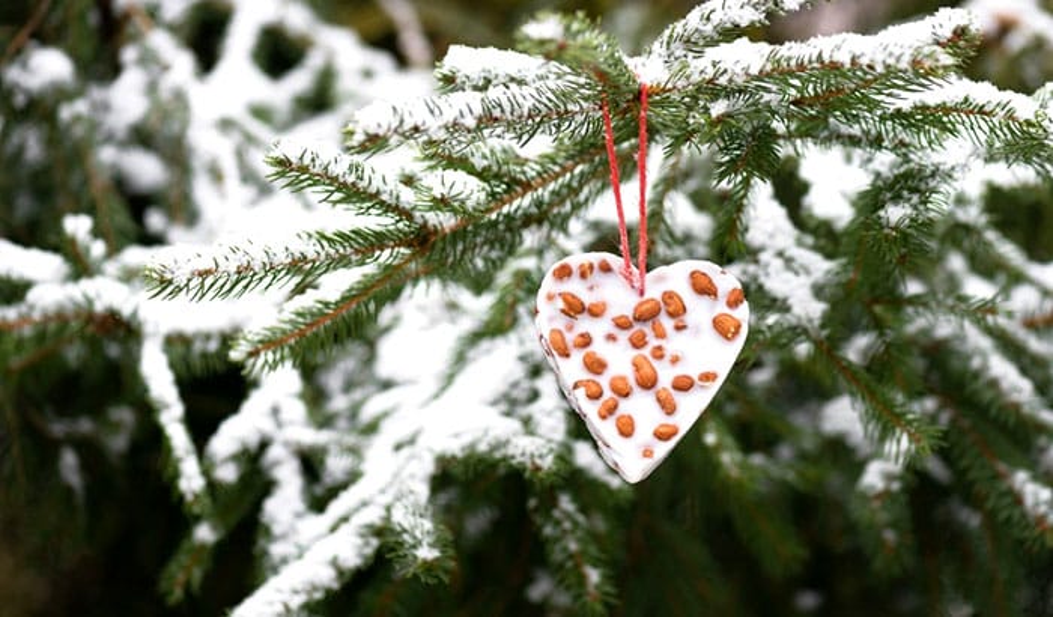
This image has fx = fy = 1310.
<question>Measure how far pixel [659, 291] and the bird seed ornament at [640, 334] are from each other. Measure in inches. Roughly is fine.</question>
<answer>About 1 inch apart.</answer>
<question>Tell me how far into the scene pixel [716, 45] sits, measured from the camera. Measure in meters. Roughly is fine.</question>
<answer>About 0.54 meters.</answer>
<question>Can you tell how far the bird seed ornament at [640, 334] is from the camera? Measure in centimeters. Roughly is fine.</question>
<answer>Around 57 centimeters.</answer>
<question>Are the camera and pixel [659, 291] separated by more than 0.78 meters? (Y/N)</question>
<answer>N.</answer>
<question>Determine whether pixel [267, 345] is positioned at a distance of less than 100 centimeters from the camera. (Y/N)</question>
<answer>Y.</answer>
